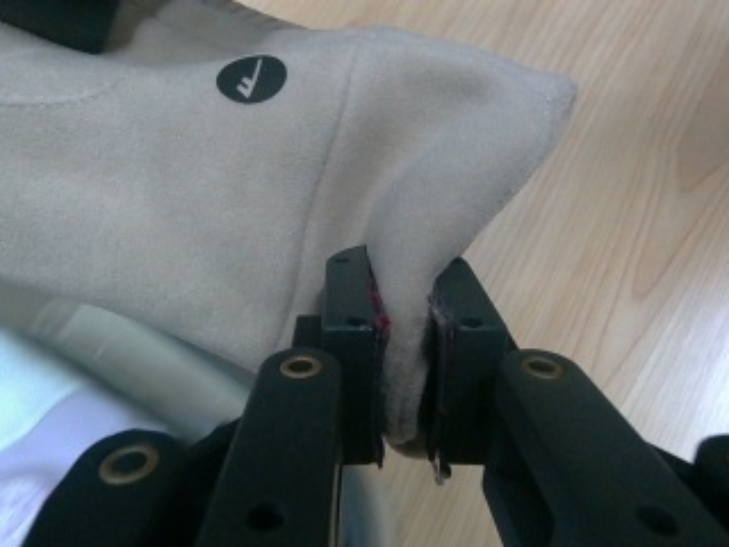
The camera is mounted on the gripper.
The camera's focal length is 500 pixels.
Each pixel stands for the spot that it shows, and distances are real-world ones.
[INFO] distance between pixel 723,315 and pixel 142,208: 22 centimeters
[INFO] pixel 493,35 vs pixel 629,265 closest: Pixel 629,265
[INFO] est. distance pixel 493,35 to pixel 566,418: 29 centimeters
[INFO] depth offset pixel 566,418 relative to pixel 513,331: -16 centimeters
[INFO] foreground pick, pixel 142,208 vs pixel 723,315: Pixel 142,208
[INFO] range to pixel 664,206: 23 centimeters
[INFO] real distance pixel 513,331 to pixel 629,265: 6 centimeters
